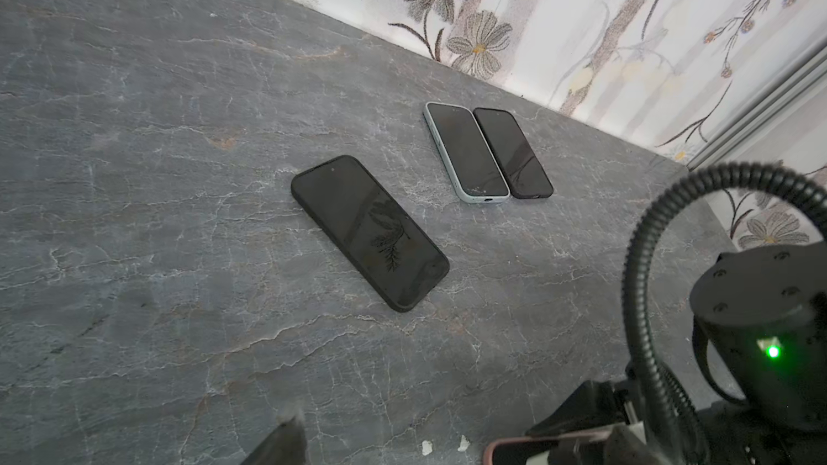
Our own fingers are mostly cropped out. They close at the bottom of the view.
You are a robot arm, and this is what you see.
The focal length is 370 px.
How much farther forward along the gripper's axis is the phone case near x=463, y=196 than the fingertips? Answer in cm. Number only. 33.0
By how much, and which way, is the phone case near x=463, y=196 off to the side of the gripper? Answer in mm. right by 14
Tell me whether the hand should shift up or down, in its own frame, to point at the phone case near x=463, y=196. down
